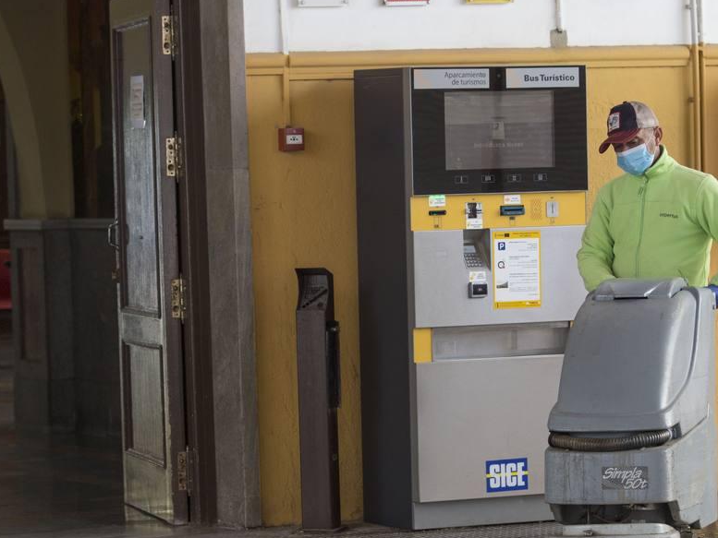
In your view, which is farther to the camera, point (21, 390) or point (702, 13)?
point (21, 390)

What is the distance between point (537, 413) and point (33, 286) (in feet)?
25.3

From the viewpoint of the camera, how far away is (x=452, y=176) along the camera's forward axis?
1270 centimetres

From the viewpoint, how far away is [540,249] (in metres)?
12.9

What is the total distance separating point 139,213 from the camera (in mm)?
14274

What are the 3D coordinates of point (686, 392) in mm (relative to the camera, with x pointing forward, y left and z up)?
(10665, -1040, -394)

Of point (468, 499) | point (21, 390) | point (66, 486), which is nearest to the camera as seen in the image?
point (468, 499)

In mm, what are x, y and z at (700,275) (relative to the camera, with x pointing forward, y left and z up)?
(11505, -1173, -22)

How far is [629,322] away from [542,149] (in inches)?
91.7

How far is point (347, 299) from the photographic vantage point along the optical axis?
13.4 m

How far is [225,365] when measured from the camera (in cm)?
1333

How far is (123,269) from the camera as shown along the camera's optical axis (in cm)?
1475

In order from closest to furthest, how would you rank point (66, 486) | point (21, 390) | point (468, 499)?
point (468, 499) < point (66, 486) < point (21, 390)

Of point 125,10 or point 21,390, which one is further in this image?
point 21,390

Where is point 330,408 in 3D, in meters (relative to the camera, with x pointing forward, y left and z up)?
(12.93, 0.11, -0.54)

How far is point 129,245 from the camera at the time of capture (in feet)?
47.8

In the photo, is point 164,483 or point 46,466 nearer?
point 164,483

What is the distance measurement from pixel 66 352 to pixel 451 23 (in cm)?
697

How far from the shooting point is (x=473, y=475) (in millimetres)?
12883

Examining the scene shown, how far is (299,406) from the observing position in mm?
13007

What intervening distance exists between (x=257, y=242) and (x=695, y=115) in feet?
6.83

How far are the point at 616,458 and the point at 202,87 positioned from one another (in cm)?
351

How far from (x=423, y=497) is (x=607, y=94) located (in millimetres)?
2120
